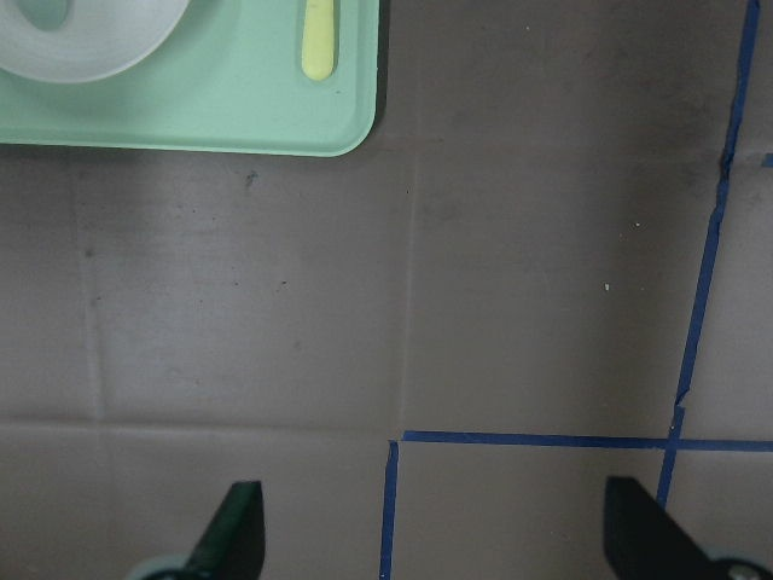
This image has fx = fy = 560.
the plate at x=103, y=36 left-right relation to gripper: Left
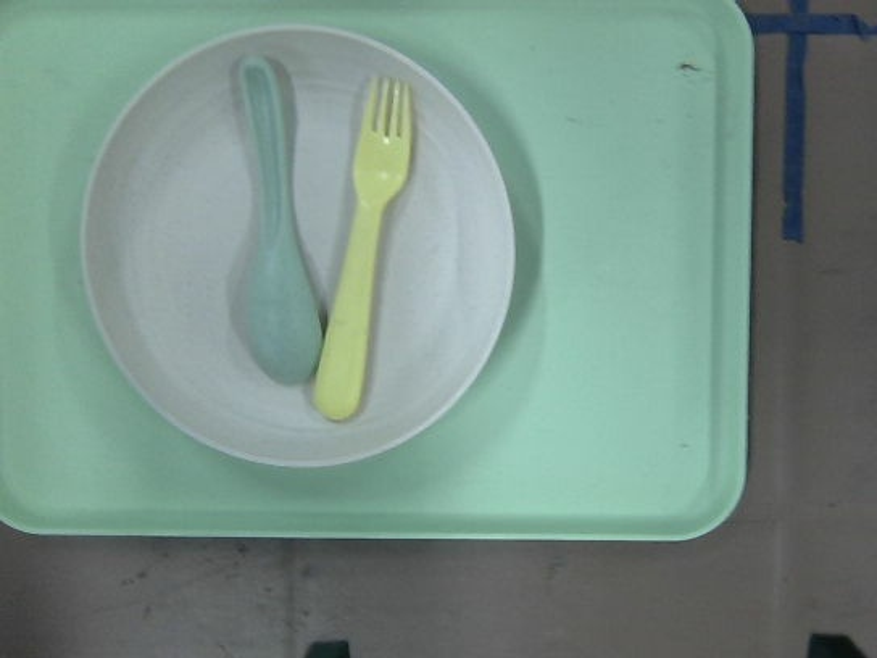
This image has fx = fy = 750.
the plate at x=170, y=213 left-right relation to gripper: Left
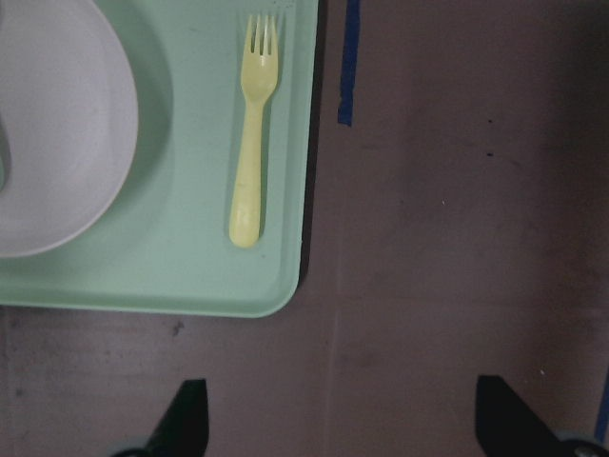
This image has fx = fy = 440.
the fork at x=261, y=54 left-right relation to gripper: Left
